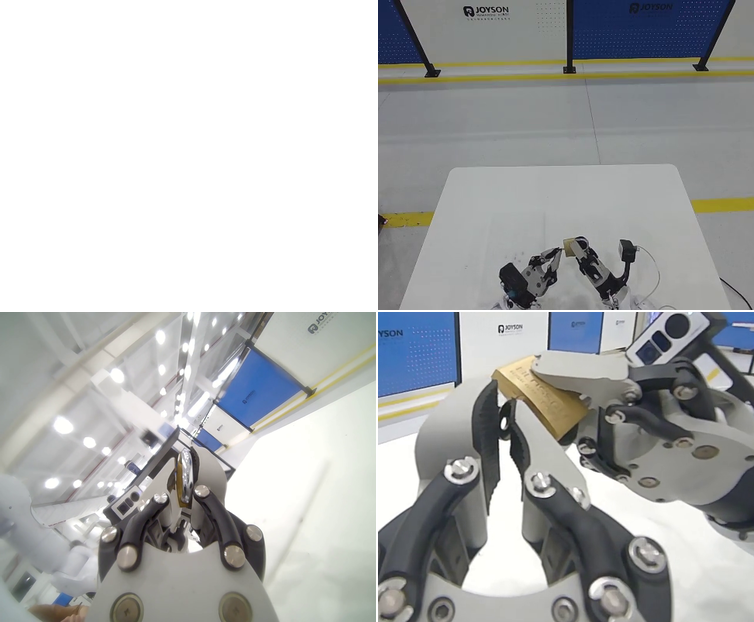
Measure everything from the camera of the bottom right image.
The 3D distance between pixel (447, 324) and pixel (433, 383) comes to 0.54 meters.
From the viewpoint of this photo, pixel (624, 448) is 0.17 meters away.
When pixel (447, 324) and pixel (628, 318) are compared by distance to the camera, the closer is pixel (447, 324).
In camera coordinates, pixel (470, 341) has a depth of 2.55 meters.
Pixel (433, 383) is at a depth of 2.39 meters.
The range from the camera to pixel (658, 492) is 0.19 meters.
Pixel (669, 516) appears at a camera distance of 0.43 meters.
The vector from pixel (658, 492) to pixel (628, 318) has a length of 5.58 meters.
